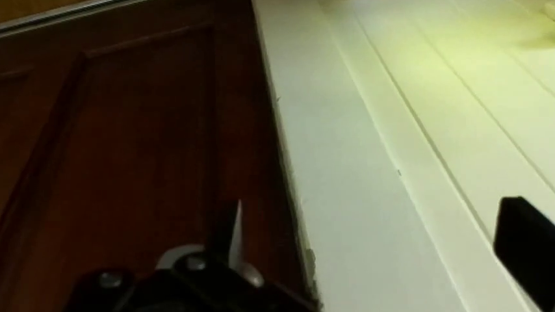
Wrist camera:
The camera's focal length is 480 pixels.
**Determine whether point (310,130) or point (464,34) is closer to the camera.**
Point (310,130).

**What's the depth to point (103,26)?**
Approximately 44.1 in.

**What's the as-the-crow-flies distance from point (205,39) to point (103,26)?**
Approximately 12.3 in.

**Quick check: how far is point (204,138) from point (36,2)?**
Approximately 30.4 in.

